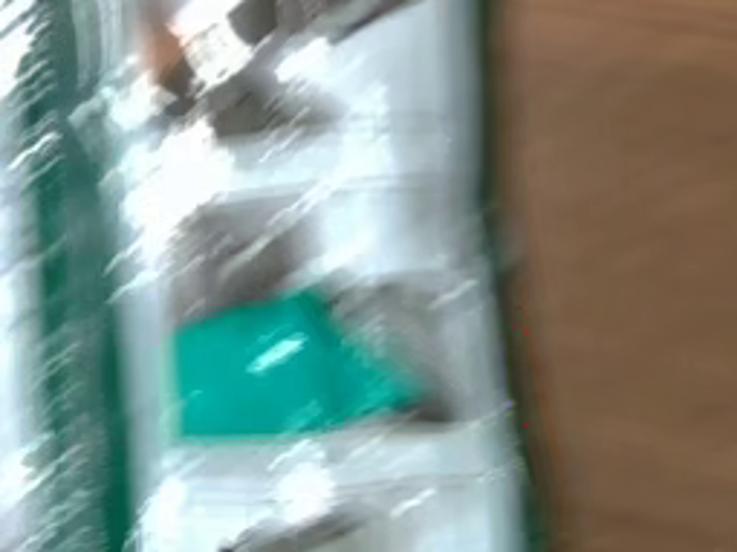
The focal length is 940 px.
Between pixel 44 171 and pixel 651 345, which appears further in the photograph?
pixel 44 171

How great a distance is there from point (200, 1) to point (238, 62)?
0.012 m

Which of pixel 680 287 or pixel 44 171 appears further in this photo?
pixel 44 171

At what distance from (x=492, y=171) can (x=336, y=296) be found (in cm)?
3.4

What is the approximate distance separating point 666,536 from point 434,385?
0.150ft

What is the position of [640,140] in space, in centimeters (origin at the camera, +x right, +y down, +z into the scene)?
(4.5, -2.3, 15.1)

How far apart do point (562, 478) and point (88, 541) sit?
82 mm

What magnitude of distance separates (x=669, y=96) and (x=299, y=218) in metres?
0.066

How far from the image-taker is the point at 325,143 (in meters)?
0.163

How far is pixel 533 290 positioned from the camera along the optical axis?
0.155 m

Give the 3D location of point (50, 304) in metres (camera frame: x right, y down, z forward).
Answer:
(-0.054, 0.005, 0.173)

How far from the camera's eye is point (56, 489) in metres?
0.172

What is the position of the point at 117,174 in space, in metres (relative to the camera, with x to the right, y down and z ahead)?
(-0.042, -0.017, 0.170)

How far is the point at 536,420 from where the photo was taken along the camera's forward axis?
155 millimetres

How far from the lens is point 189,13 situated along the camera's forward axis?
16.7cm

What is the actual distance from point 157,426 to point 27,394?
2.4 cm

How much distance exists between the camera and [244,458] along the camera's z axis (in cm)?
16.6

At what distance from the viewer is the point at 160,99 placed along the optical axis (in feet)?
0.551

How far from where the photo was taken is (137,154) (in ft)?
0.555

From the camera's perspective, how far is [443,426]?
158 millimetres
